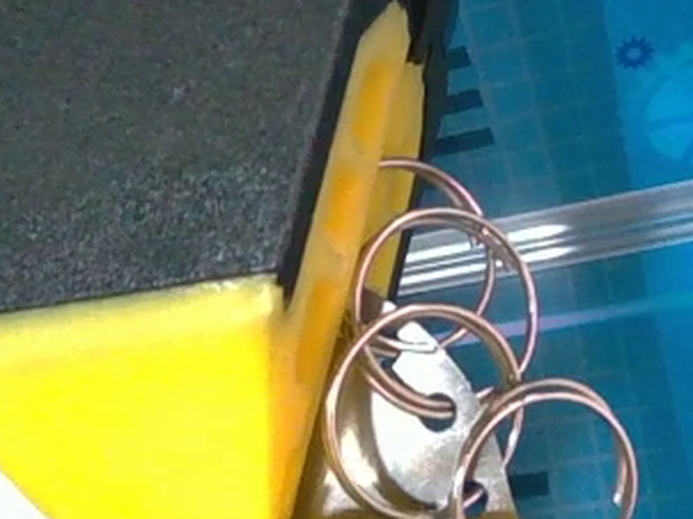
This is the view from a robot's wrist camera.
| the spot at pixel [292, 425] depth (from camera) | 8.4 centimetres |
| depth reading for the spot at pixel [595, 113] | 73.2 centimetres |
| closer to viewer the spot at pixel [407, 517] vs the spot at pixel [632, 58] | the spot at pixel [407, 517] |
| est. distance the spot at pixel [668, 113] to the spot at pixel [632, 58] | 6.9 centimetres |
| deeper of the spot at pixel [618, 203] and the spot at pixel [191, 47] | the spot at pixel [618, 203] |
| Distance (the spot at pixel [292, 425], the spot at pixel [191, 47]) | 3.5 centimetres |
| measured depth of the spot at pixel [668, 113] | 72.9 centimetres |
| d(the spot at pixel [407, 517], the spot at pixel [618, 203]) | 75.3 centimetres |
